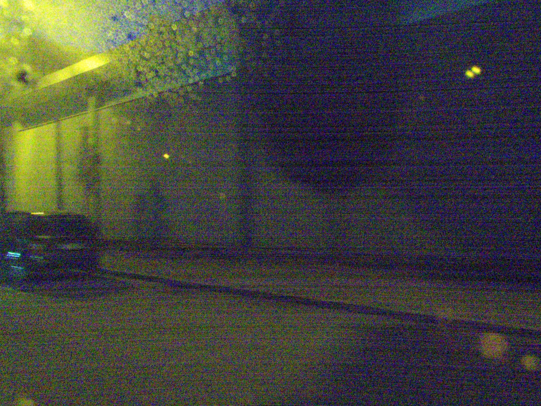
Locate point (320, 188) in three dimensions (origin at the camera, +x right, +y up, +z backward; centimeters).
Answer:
(122, 34, -805)

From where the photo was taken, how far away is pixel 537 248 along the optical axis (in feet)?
23.7

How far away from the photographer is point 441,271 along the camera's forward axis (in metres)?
6.97

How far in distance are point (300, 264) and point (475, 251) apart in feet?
13.7

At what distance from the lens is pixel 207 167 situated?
12.1 metres

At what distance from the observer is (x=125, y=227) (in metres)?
14.6

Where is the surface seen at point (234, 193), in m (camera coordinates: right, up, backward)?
(-1.26, 0.30, -11.53)

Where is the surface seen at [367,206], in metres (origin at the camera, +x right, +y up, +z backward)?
(2.68, -0.09, -9.14)

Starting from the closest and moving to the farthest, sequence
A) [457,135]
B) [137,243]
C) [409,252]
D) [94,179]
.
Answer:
[457,135], [409,252], [137,243], [94,179]

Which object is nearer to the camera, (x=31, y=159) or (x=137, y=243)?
(x=137, y=243)

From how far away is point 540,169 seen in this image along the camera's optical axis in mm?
7221

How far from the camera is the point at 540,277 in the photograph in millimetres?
6412

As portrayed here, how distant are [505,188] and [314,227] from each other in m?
4.80

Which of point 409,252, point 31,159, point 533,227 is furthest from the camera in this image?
point 31,159

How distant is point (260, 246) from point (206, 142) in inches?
166

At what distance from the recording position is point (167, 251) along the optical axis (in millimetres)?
10747

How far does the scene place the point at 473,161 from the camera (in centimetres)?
786

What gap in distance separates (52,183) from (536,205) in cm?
2040

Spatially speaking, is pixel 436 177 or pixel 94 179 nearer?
pixel 436 177

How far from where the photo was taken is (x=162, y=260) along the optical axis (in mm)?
9512

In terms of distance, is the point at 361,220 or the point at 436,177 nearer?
the point at 436,177

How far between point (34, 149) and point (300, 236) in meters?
17.1

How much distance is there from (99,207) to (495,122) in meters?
15.5
